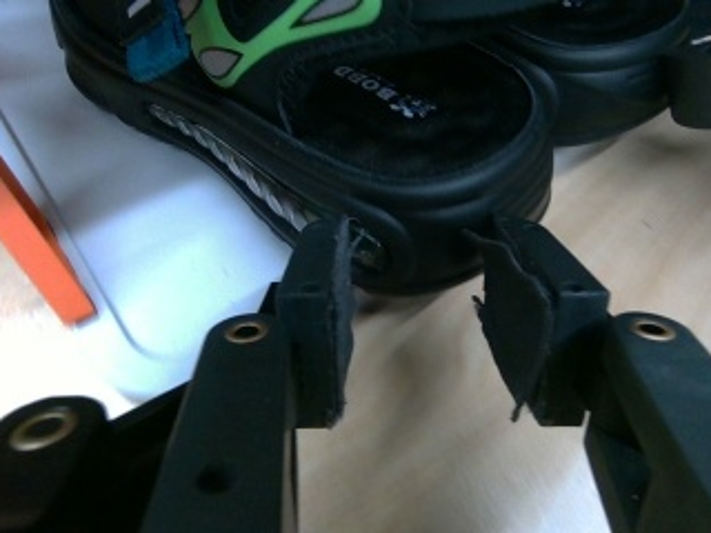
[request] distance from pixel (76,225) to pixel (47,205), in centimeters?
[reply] approx. 1.1 cm
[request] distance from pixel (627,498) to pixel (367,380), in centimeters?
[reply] approx. 6.9 cm
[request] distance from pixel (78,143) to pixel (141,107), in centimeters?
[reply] approx. 2.5 cm
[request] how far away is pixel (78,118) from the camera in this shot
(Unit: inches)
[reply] approx. 6.2 in
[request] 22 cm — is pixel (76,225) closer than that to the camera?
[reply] yes
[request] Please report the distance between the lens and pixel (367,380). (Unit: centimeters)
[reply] approx. 12.2 cm
